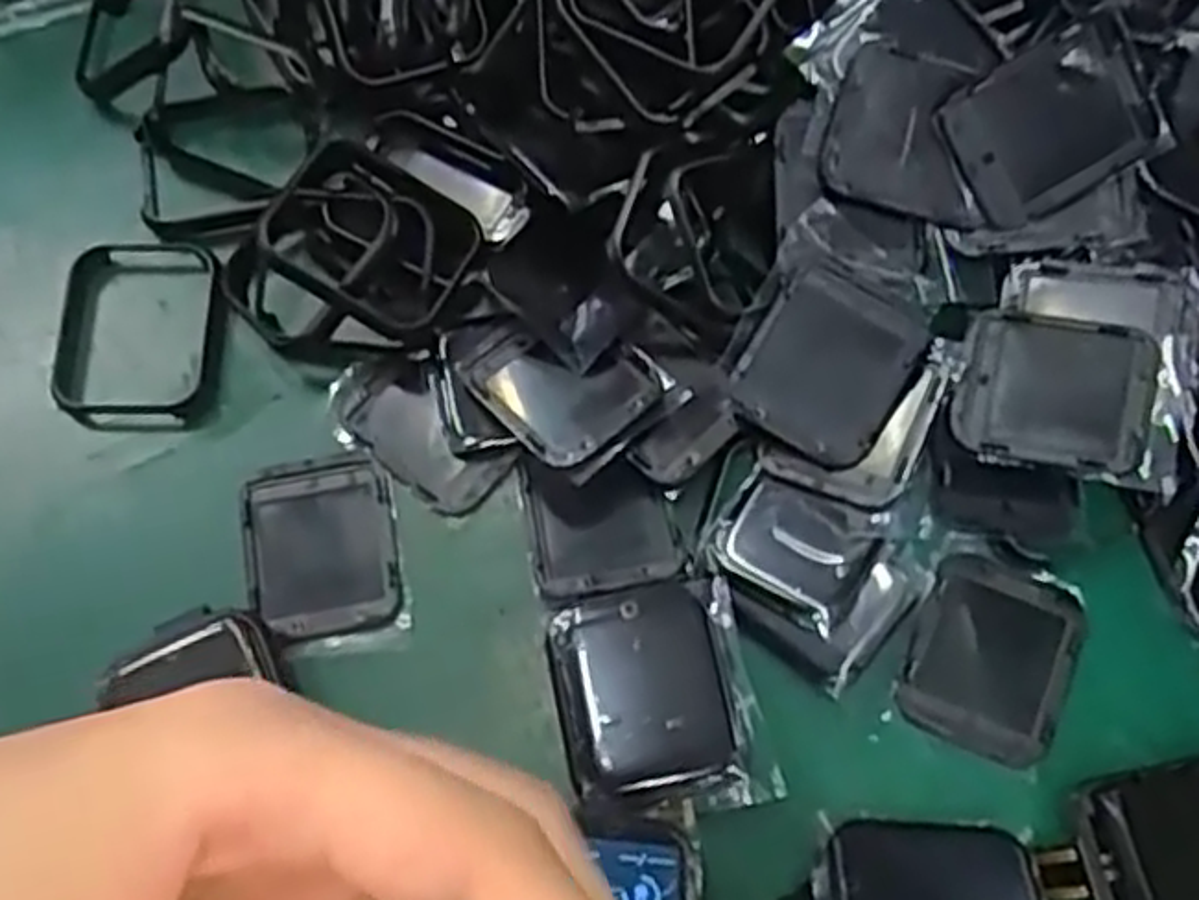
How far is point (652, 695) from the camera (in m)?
0.233
